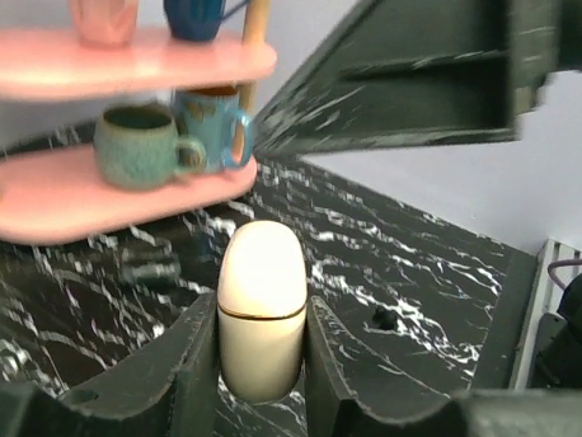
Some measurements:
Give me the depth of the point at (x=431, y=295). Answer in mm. 626 mm
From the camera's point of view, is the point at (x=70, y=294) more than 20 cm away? yep
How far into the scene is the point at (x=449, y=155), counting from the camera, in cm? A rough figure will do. 82 cm
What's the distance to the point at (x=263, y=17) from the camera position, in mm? 674 mm
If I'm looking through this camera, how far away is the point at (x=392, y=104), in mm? 160 mm
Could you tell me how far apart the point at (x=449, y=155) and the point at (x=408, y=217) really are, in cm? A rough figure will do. 13 cm
